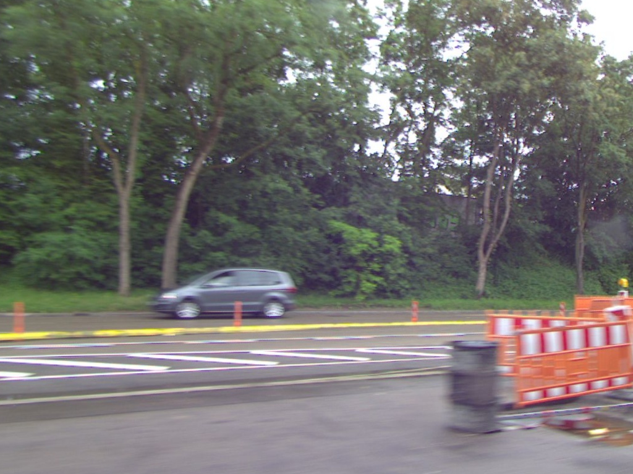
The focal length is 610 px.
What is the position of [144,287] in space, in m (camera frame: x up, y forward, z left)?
(-1.95, 24.55, 6.70)

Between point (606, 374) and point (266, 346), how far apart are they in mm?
6099

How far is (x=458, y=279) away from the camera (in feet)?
104

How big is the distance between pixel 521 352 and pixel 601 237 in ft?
109

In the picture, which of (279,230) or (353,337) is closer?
(353,337)

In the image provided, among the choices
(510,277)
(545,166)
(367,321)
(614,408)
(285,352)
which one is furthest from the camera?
(545,166)

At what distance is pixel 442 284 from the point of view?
103ft

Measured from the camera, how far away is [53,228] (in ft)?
76.1

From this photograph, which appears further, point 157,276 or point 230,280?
point 157,276

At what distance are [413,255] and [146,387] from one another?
880 inches

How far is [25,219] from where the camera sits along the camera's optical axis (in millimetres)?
23922

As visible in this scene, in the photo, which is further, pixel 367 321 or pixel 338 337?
pixel 367 321

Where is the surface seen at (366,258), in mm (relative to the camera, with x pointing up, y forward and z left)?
(-928, 27386, -2314)

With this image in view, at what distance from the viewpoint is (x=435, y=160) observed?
38.9 metres

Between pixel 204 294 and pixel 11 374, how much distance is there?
38.4 ft

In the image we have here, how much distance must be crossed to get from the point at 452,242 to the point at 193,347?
24856 mm

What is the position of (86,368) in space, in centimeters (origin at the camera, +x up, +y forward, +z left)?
(-184, 902, 329)

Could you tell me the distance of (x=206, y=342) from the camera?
40.1 ft

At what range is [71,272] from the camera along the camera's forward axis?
77.2 feet

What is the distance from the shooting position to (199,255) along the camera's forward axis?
25.2 metres

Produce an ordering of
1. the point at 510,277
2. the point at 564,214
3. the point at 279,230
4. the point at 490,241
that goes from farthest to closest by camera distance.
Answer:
the point at 564,214 > the point at 510,277 > the point at 490,241 > the point at 279,230

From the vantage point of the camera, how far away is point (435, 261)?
30.2 m

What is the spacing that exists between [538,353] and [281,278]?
14.4 m
